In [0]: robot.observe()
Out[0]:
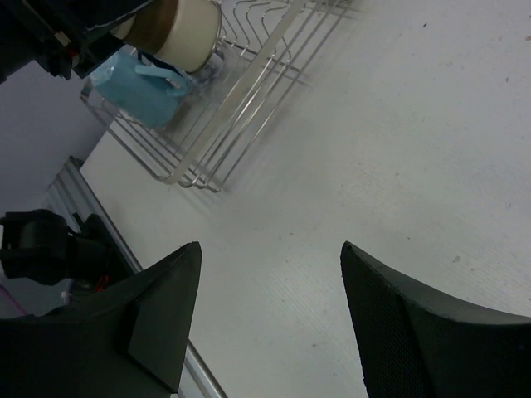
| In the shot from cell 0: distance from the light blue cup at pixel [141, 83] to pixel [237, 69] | 14.6cm. |
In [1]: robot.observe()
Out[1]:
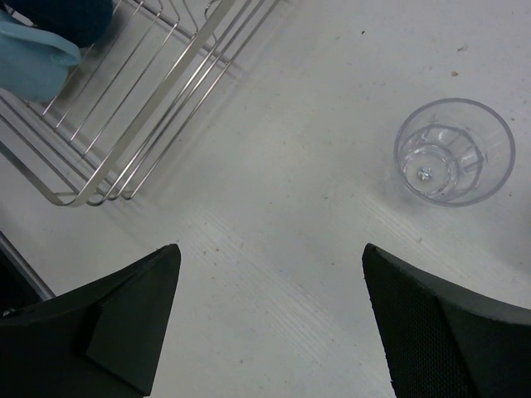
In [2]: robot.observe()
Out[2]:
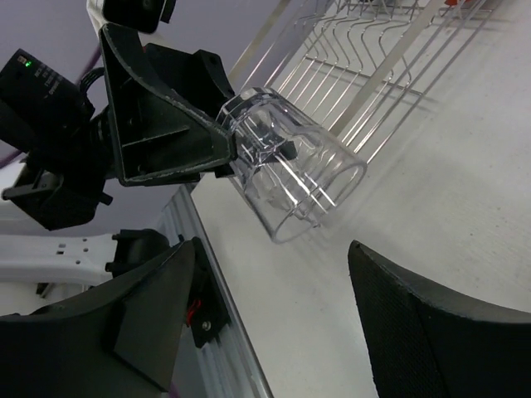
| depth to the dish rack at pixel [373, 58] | 47.2cm. |
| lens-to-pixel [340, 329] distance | 33.5cm. |
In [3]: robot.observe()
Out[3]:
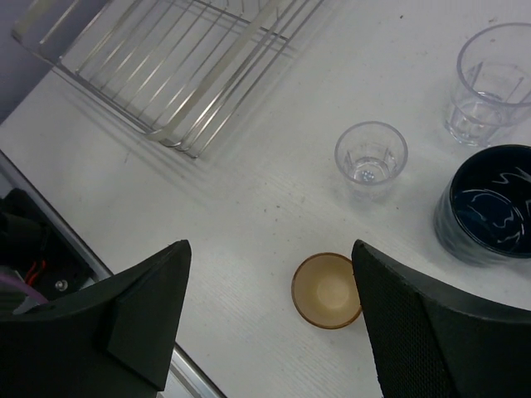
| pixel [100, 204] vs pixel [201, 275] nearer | Pixel [201, 275]. |
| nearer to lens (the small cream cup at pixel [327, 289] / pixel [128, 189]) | The small cream cup at pixel [327, 289]. |
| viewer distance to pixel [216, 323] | 34.6cm. |
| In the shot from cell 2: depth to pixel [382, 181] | 37.4cm. |
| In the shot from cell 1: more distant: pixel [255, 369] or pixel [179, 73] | Pixel [255, 369]. |
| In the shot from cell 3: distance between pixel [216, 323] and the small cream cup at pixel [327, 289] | 12.5cm. |
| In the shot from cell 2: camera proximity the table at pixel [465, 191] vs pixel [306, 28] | The table at pixel [465, 191]. |
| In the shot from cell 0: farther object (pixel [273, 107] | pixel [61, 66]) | Pixel [273, 107]. |
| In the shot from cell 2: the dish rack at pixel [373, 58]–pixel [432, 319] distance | 47.9cm. |
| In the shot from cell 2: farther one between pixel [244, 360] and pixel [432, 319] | Pixel [244, 360]. |
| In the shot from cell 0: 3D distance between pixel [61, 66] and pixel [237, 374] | 34.2cm. |
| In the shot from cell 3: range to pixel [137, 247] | 39.9cm. |
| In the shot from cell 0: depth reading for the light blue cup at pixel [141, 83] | 46.1cm. |
